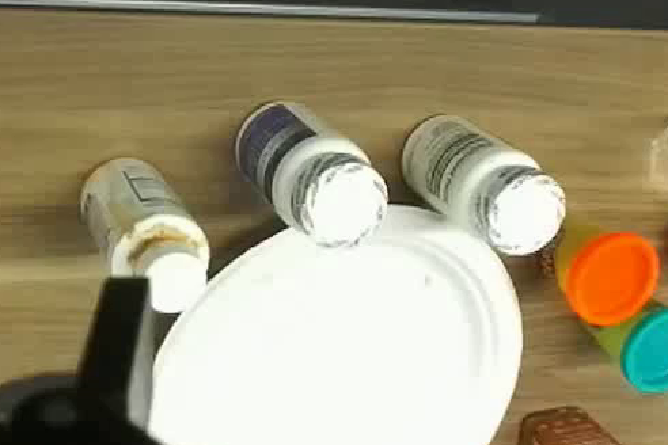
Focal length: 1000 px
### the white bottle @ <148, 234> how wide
1.5 in

